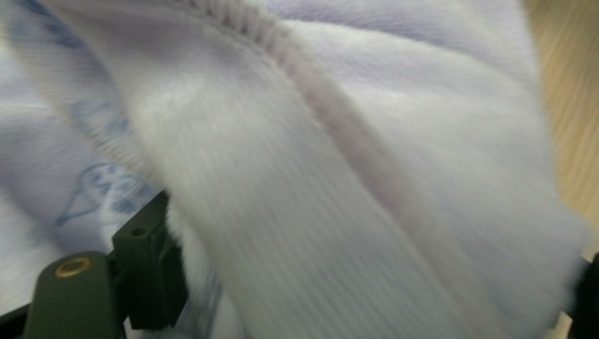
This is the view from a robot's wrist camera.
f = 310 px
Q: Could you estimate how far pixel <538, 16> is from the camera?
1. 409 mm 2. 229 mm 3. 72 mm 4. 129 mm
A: 2.
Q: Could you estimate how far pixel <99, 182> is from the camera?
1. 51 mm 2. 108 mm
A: 2.
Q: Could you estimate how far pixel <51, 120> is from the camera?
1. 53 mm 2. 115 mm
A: 2.
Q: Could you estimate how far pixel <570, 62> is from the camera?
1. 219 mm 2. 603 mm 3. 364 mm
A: 1.
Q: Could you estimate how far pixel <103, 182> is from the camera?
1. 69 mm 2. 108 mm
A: 2.
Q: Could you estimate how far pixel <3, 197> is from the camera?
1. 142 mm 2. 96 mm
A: 2.
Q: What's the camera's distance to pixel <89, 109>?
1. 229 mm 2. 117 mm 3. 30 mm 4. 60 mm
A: 2.
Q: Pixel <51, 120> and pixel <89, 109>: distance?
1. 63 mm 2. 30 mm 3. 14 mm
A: 3.
